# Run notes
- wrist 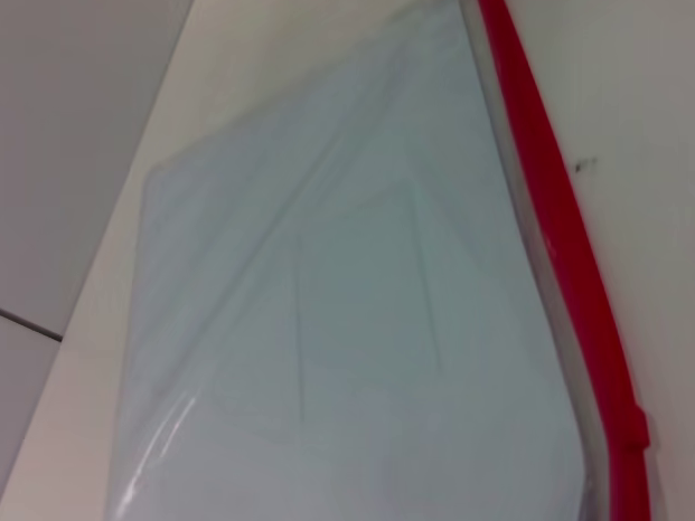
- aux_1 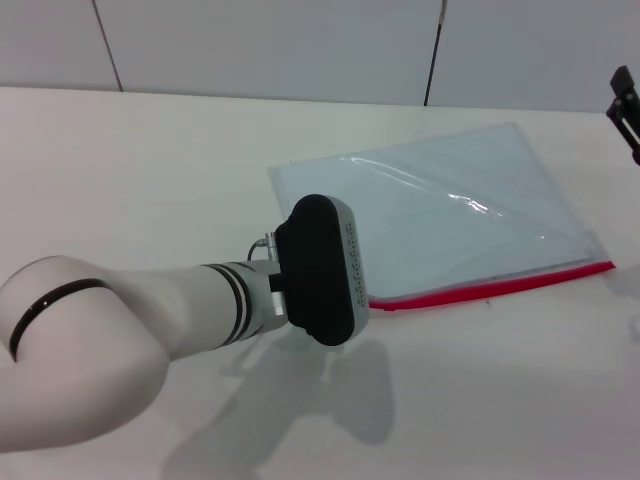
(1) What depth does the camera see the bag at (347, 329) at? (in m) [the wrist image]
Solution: 0.269
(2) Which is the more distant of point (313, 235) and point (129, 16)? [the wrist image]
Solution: point (129, 16)
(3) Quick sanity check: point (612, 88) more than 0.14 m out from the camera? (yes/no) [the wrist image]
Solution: Yes.
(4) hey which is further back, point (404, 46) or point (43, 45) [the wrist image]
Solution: point (43, 45)
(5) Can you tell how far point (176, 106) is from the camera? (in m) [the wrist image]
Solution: 0.440
